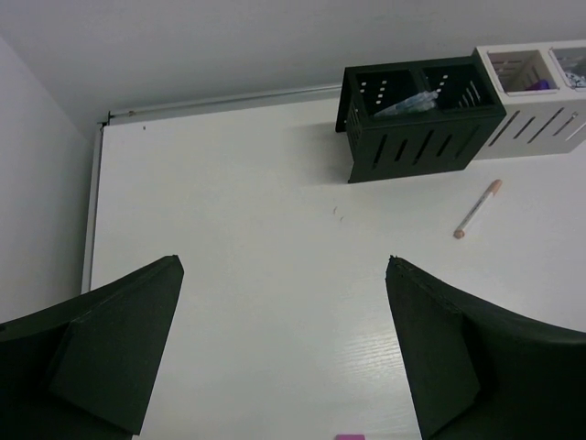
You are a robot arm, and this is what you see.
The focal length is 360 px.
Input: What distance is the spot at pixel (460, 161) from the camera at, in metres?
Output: 0.536 m.
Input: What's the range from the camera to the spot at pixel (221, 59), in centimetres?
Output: 61.0 cm.
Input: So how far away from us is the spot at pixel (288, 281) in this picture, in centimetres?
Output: 48.5 cm.
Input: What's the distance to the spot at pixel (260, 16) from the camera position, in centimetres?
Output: 55.6 cm.
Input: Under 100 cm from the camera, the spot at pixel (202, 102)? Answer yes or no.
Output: Yes.
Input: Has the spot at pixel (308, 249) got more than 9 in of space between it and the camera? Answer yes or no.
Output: Yes.
